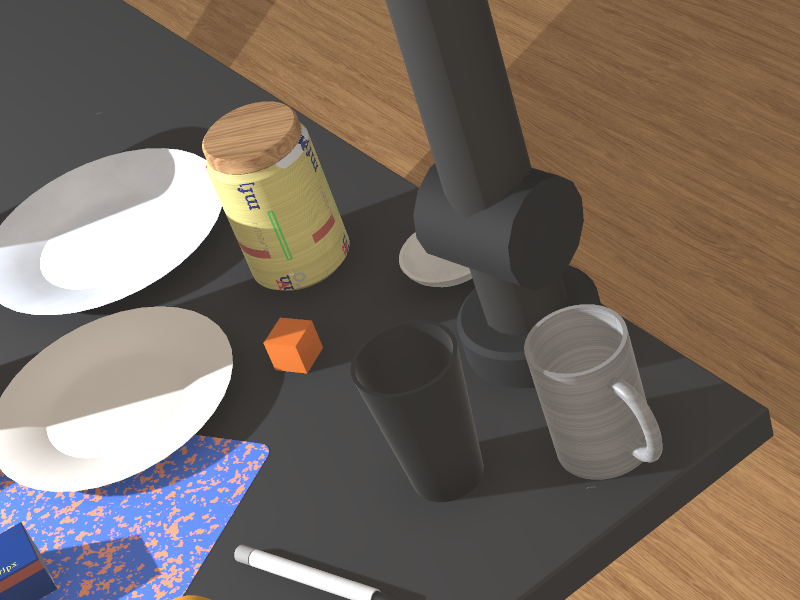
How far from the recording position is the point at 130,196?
5.053ft

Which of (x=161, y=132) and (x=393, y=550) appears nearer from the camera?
(x=393, y=550)

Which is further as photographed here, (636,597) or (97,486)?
(636,597)

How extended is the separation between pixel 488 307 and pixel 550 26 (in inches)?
81.08

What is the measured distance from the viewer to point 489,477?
3.798 ft

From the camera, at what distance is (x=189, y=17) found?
360.9cm

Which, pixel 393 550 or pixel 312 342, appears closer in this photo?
pixel 393 550

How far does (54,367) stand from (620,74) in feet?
5.970

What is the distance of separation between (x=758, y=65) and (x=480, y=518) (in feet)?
6.355

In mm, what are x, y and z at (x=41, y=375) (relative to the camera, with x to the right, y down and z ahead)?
(-286, 60, 1364)

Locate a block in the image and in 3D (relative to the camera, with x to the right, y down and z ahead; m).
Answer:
(293,345), at (-0.080, 0.034, 1.276)

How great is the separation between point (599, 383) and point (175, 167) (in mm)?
592

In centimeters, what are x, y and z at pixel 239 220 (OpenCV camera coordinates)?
(-12.5, -6.2, 133.2)

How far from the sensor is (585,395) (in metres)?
1.078

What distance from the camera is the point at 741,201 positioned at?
264.8 centimetres

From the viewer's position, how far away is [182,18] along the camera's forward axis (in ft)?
11.859

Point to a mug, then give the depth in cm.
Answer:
(594, 398), 108.0 cm

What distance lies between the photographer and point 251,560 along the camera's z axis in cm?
114.8

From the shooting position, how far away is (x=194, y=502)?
1.220 m
